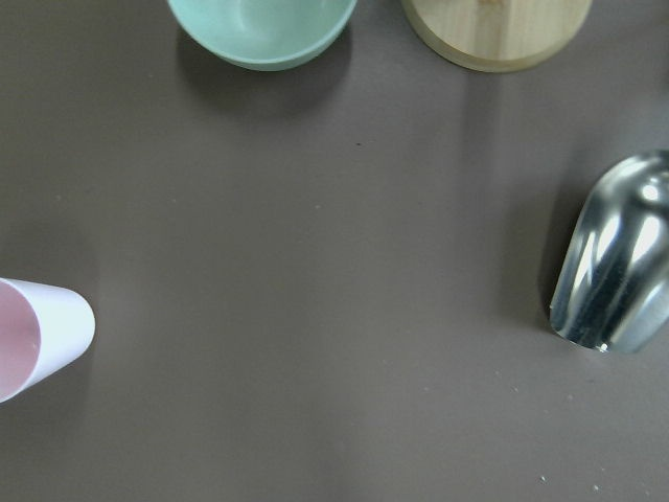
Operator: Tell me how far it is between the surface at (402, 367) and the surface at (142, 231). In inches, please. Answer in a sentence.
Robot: That's roughly 8.9 inches.
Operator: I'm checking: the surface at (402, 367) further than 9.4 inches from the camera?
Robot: yes
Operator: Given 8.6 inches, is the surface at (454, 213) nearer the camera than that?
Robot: no
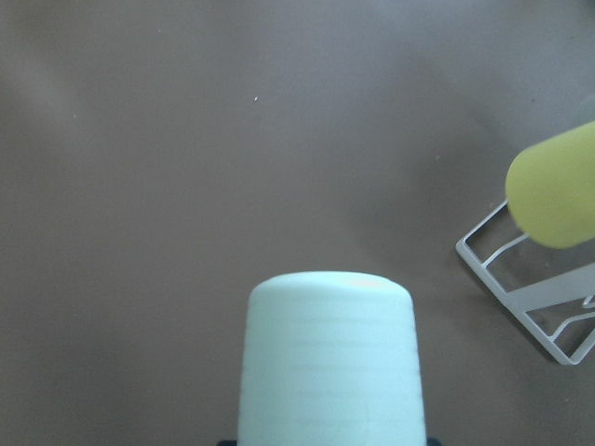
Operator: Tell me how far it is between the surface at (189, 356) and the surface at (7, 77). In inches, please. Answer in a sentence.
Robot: That's roughly 13.2 inches.
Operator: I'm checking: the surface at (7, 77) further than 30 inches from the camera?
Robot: no
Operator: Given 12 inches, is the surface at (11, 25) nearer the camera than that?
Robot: no
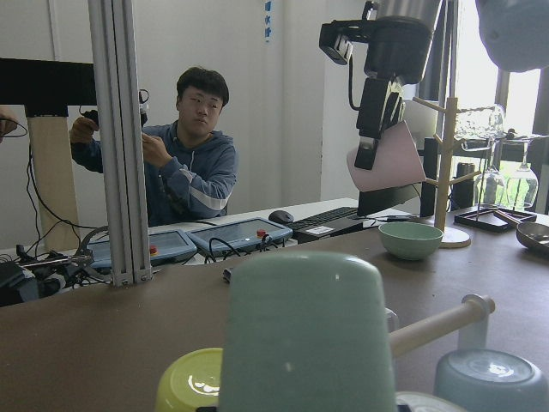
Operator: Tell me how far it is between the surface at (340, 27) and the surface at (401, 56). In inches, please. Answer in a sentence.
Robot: That's roughly 3.4 inches.
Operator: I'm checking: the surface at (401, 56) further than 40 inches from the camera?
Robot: no
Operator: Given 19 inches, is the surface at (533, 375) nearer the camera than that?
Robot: yes
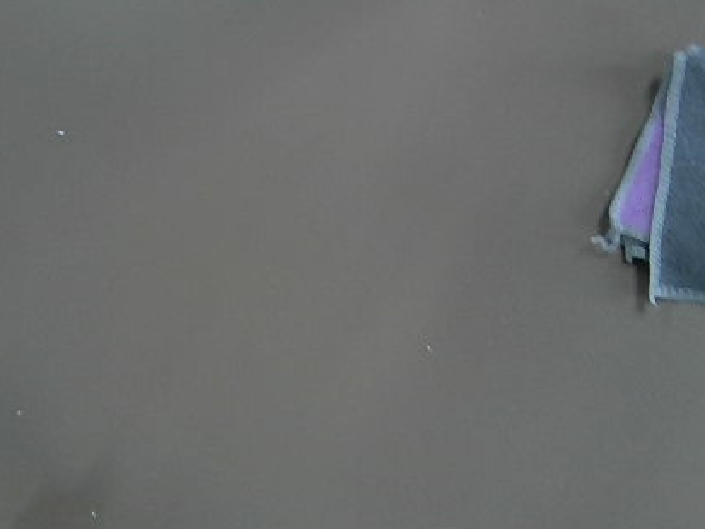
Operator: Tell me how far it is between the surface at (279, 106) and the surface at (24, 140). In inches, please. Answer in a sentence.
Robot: That's roughly 7.0 inches.
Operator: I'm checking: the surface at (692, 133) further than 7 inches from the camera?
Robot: yes
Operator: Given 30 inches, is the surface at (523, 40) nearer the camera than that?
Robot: yes
